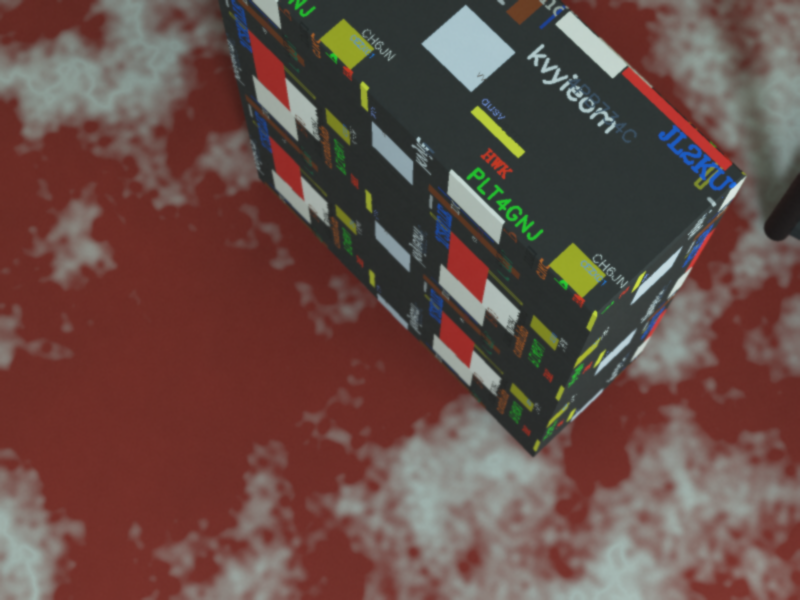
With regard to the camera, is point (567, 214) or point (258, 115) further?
point (258, 115)

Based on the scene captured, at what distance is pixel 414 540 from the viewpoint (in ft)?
2.123

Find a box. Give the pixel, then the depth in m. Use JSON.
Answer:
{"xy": [484, 183], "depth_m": 0.460}

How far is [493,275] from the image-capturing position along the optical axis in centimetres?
50.4

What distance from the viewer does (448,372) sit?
2.182ft

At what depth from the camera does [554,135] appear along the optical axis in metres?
0.463

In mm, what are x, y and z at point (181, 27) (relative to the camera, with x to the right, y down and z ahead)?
(-93, -115, 705)

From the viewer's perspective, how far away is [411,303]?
0.626 metres

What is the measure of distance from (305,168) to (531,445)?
13.9 cm

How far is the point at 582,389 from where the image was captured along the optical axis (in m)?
0.587

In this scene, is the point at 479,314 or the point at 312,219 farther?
the point at 312,219

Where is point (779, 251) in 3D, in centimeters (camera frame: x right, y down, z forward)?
(15.5, -2.0, 67.9)

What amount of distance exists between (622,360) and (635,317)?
91 mm

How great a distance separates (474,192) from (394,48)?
48mm

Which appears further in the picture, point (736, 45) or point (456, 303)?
point (736, 45)

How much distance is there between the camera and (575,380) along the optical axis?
21.35 inches

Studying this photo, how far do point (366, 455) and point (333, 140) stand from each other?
16.2 centimetres

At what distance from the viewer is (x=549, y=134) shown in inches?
18.25
